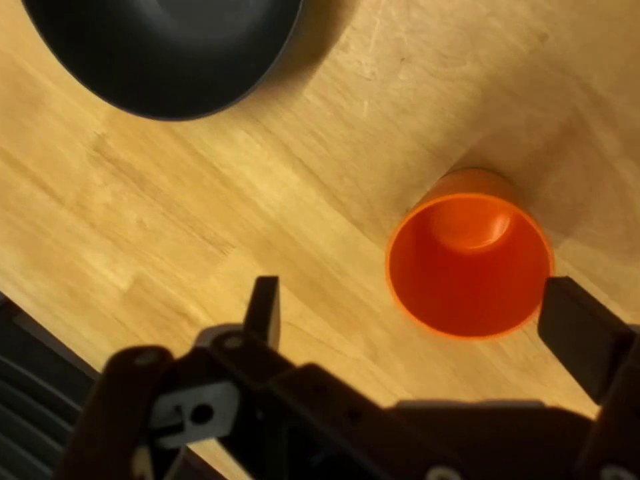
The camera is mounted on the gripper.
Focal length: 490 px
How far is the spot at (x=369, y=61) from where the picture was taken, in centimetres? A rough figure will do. 30 cm
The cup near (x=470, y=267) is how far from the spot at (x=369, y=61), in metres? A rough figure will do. 0.14 m
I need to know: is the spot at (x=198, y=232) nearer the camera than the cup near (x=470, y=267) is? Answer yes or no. No
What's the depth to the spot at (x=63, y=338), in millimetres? 475 mm
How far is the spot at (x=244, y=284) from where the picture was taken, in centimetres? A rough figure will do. 39 cm
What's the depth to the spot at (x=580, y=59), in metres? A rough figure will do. 0.26 m
